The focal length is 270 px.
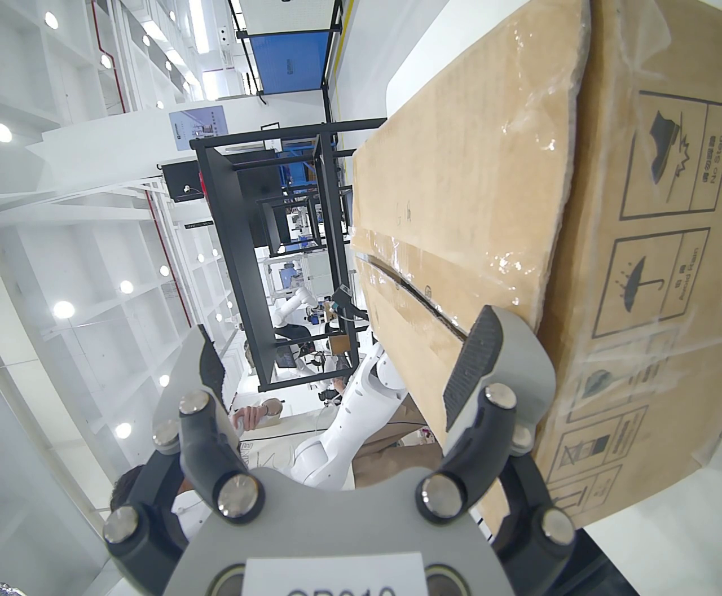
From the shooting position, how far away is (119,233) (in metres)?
4.08

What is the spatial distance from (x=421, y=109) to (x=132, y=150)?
13.363ft

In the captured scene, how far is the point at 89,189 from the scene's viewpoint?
9.748 feet

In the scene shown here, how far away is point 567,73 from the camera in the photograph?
0.209ft

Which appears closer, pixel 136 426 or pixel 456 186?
pixel 456 186

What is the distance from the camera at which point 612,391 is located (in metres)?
0.10

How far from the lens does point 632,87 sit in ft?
0.20

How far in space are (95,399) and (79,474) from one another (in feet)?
2.71

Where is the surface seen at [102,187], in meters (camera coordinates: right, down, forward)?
(-2.918, -1.337, 3.004)

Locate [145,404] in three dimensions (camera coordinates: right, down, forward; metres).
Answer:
(-3.088, 1.536, 3.998)

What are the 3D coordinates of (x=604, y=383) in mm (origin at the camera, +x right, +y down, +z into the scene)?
(96, 31, 99)

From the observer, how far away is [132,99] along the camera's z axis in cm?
356.6

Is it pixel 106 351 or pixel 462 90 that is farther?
pixel 106 351

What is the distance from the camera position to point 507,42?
78 millimetres

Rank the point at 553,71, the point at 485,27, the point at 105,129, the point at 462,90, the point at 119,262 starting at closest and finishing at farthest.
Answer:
the point at 553,71 → the point at 462,90 → the point at 485,27 → the point at 105,129 → the point at 119,262

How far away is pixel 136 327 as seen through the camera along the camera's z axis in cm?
411.5

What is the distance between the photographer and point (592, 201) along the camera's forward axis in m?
0.07

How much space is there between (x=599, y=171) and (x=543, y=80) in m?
0.03

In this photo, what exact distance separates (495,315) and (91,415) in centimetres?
460.7

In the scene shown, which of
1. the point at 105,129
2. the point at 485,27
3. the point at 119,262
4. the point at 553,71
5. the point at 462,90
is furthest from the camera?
the point at 119,262

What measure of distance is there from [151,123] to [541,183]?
406.7cm
